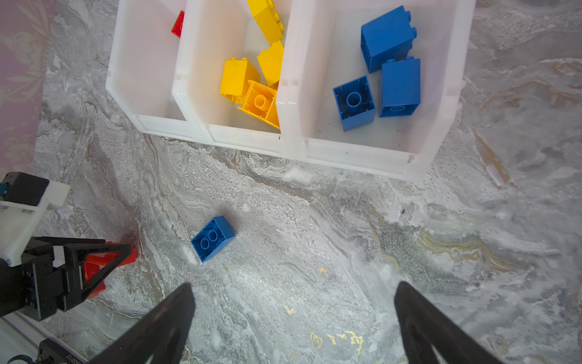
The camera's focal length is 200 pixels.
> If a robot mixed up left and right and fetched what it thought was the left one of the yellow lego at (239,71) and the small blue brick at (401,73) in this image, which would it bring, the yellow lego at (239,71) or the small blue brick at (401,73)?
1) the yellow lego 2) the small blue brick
2
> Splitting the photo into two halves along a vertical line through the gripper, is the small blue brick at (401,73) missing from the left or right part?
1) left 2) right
1
